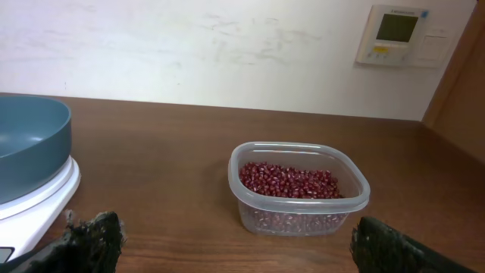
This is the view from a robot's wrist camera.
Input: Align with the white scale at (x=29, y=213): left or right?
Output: left
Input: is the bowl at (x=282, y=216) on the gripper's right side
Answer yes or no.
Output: yes
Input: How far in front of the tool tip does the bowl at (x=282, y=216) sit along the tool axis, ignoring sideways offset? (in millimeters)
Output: approximately 134 millimeters
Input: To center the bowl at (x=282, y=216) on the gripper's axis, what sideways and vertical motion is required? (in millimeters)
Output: right: 44 millimeters and down: 118 millimeters
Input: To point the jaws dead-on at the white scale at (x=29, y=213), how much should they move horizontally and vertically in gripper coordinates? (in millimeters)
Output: left: 229 millimeters and down: 114 millimeters
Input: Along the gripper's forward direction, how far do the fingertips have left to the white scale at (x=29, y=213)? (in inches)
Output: approximately 5.2 inches
